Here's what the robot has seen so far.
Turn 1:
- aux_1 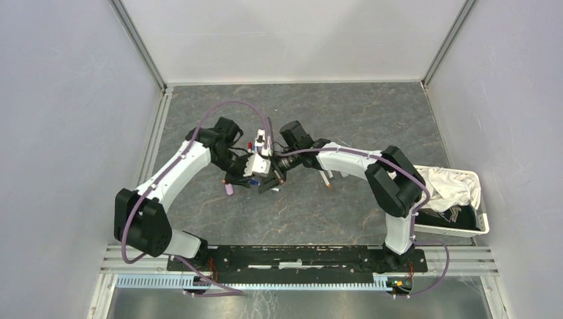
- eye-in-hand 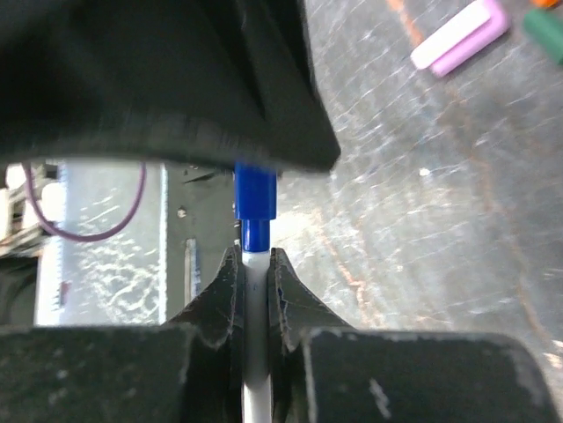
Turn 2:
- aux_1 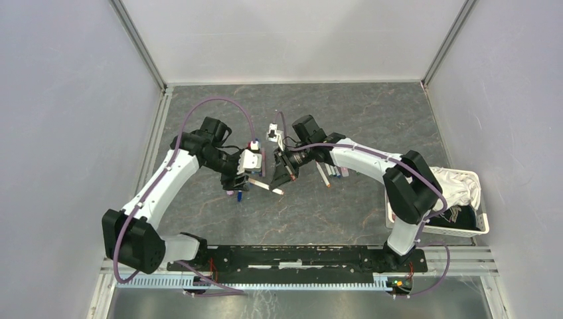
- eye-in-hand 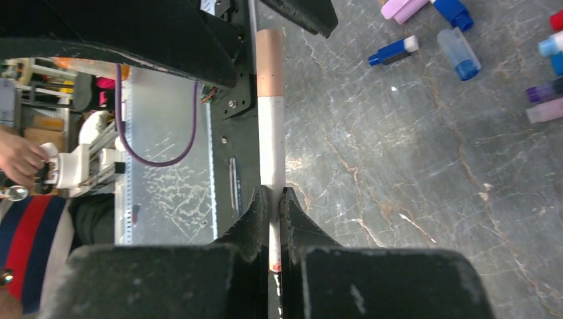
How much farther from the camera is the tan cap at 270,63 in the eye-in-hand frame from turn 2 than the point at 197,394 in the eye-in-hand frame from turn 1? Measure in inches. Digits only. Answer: 3.8
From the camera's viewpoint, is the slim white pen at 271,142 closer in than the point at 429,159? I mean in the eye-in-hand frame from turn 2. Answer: Yes
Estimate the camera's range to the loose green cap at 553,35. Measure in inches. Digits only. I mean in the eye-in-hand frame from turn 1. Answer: 7.3
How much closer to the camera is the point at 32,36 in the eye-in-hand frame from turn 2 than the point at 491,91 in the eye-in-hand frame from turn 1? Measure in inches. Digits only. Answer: 4.3
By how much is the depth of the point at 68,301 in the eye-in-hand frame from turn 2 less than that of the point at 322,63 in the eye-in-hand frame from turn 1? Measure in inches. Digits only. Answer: 10.2
